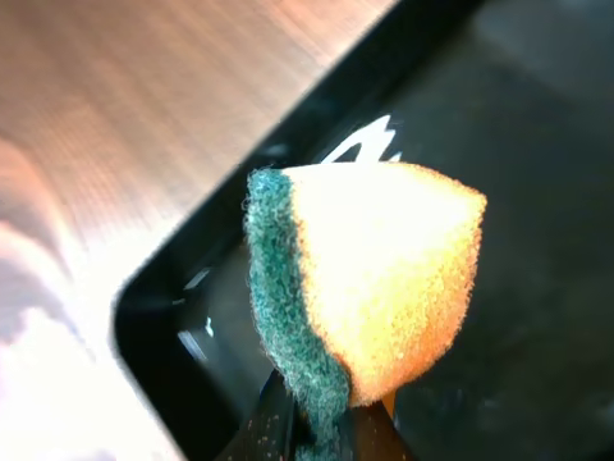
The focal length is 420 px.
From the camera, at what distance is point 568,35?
175 mm

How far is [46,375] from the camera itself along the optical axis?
0.255 meters

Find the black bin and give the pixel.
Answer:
(577, 167)

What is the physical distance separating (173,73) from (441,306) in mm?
221

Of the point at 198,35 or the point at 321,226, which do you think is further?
the point at 198,35

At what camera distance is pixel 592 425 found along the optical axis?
0.160 meters

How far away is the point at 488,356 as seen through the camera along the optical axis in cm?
17.5

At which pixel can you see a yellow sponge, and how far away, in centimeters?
(385, 295), 7.3 centimeters

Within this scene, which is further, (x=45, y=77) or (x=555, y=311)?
(x=45, y=77)

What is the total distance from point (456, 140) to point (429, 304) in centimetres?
13.1

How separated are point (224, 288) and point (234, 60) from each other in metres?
0.125

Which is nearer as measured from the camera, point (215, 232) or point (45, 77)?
point (215, 232)

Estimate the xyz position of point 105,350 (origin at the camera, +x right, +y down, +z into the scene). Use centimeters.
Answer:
(-11.6, 6.9, 24.2)

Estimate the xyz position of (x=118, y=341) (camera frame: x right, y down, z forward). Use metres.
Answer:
(-0.085, 0.050, 0.190)

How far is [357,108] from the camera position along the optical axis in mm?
201

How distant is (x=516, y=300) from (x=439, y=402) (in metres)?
0.056

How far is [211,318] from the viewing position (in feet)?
0.719

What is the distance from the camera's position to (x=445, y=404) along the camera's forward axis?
0.588ft

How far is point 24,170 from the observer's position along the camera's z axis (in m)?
0.276
